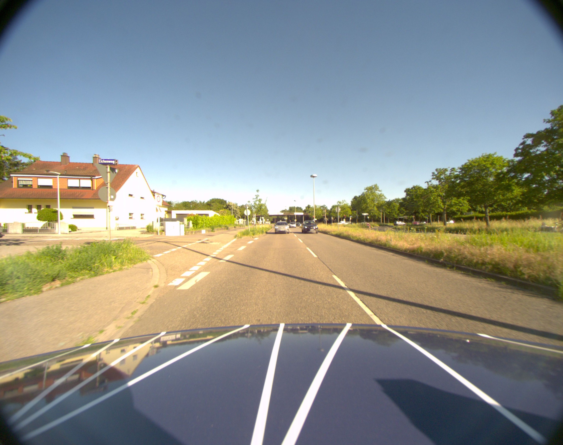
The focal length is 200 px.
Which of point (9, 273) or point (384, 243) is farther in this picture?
point (384, 243)

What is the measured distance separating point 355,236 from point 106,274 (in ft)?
47.1

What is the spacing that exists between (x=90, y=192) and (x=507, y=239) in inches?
1168

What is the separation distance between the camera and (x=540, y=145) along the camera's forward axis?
1983 centimetres

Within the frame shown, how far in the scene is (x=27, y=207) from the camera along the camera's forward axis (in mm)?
19029

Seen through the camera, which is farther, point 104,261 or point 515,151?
point 515,151

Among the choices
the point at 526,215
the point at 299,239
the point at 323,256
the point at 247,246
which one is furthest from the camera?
the point at 526,215

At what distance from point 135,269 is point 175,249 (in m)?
3.54

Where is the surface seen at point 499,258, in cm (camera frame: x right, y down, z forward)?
(599, 92, 547)

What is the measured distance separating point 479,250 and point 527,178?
849 inches

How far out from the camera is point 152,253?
9.05 metres

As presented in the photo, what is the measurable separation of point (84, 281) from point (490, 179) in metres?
42.7

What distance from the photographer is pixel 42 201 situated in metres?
19.2

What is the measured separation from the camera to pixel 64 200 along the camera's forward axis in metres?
19.3

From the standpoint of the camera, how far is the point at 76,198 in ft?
61.4

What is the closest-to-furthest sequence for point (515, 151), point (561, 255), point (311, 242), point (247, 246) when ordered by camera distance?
point (561, 255), point (247, 246), point (311, 242), point (515, 151)

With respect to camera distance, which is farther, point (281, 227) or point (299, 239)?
point (281, 227)

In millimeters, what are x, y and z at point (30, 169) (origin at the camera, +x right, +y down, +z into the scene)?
(-27049, -5878, 21201)

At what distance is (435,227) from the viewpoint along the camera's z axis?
2825 centimetres

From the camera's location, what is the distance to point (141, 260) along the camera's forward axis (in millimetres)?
7170

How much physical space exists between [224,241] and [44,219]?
654 inches

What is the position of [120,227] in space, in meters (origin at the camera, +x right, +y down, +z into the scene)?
(-16.95, 0.26, 20.68)

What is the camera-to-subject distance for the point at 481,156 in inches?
1047
